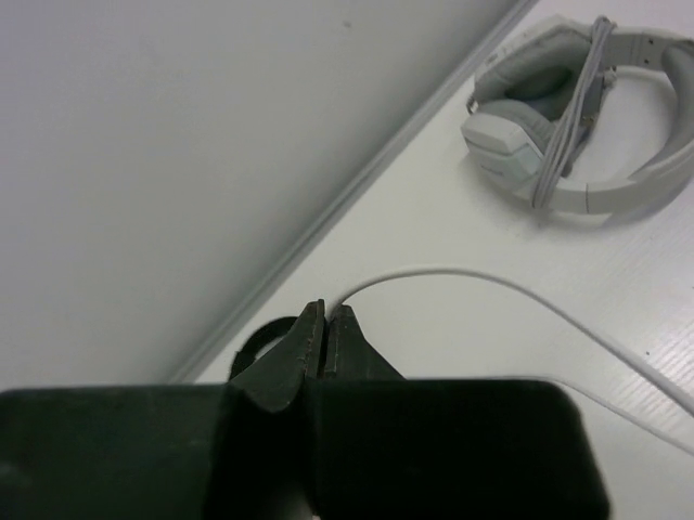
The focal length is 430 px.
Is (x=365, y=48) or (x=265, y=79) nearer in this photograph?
(x=265, y=79)

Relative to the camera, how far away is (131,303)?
54.0 centimetres

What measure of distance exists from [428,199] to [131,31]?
337 millimetres

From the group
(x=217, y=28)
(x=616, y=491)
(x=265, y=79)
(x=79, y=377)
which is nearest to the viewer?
(x=616, y=491)

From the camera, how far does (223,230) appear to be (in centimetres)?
54.4

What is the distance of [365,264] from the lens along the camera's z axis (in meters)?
0.515

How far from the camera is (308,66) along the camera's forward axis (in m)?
0.468

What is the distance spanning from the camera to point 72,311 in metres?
0.503

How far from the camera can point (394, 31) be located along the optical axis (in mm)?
495

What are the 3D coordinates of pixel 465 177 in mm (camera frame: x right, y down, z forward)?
(130, -95, 482)

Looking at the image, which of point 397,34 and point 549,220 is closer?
point 549,220

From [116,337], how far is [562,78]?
0.603 metres

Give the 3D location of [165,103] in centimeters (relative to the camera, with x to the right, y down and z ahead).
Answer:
(-18.3, -15.5, 41.6)

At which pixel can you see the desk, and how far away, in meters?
[454, 358], 0.423 meters

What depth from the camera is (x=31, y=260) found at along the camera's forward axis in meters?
0.443

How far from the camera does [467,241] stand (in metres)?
0.456

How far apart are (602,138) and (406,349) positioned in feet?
0.951

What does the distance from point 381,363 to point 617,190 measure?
32.9 centimetres

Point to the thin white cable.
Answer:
(465,272)
